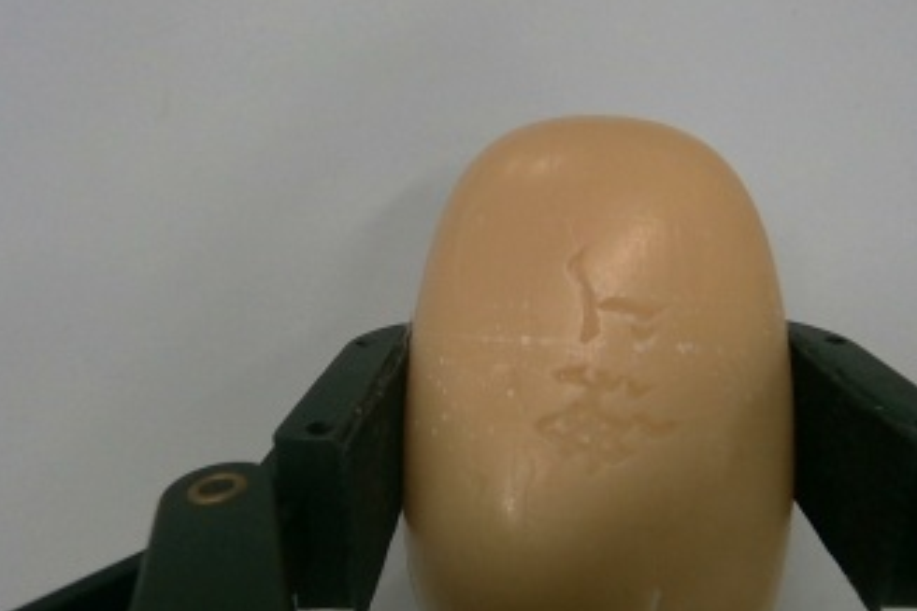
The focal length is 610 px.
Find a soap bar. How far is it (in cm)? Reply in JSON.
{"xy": [598, 435], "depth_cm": 7.6}
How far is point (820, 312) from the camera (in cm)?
13.4
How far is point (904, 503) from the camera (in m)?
0.068
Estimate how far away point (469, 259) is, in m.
0.087
